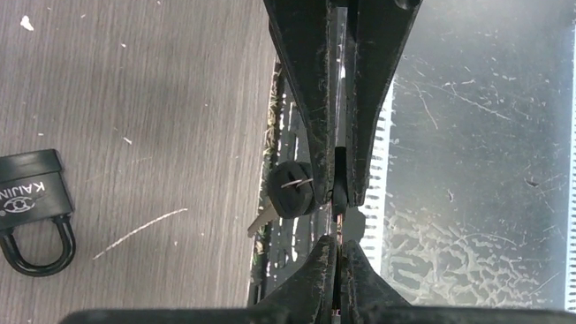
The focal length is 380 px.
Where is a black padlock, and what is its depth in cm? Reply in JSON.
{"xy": [17, 193], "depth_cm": 25.7}
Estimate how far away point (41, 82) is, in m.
0.286
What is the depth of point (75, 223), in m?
0.294
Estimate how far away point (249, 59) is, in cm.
36.1
